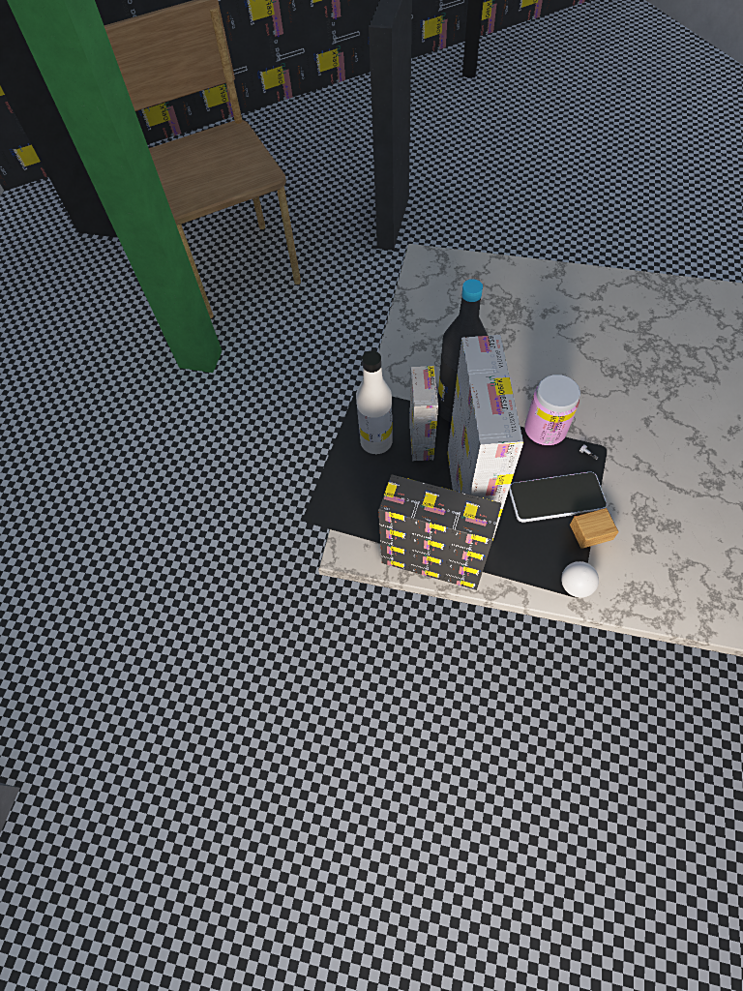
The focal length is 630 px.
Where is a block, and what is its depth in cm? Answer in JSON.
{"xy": [594, 527], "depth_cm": 104.0}
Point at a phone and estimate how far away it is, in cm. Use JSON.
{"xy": [556, 496], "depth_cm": 109.9}
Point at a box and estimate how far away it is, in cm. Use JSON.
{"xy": [436, 530], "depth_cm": 88.7}
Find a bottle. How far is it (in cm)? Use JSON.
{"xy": [374, 406], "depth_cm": 104.1}
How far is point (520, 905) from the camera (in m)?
1.526
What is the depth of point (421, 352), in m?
1.279
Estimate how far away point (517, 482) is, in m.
1.116
